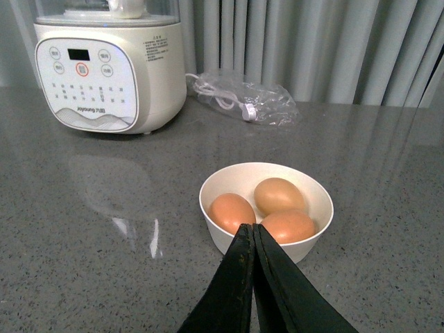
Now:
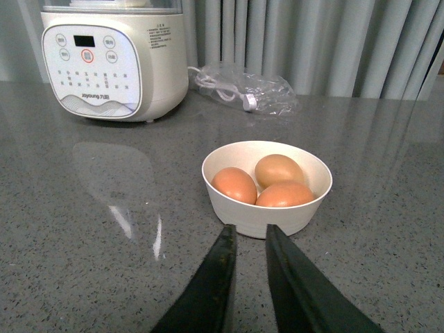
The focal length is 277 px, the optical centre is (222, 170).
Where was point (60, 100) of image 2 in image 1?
[54, 113]
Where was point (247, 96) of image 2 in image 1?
[246, 105]
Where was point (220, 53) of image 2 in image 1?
[219, 57]
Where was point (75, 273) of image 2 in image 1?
[68, 311]
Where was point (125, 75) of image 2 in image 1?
[121, 89]
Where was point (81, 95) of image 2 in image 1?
[76, 108]
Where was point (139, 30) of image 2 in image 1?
[135, 43]
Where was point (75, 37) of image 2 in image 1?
[69, 50]
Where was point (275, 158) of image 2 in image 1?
[275, 182]
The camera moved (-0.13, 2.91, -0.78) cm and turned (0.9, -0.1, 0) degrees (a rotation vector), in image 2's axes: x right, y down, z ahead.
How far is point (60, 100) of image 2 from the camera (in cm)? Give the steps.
Match in image 1: (54, 113)
Lens distortion: small
With the camera's turn undone = (54, 113) rotated by (-0.9, 0.1, 0) degrees = (55, 118)
Disparity in y = 118 − 100 = 18 px
Pixels from centre = 118 − 170 = -52 px
Depth = (focal length × move down − pixels from centre × move ahead) / disparity = (277 × 2.91 − (-52) × (-0.78)) / 18 = (806.07 − 40.56) / 18 = 765.51 / 18 = 42.5 cm
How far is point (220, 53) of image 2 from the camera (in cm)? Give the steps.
Match in image 1: (219, 57)
Lens distortion: small
With the camera's turn undone = (219, 57) rotated by (-0.9, 0.1, 0) degrees = (220, 62)
Disparity in y = 62 − 53 = 9 px, too small to triangulate
Depth by eye ≈ 63.7 cm
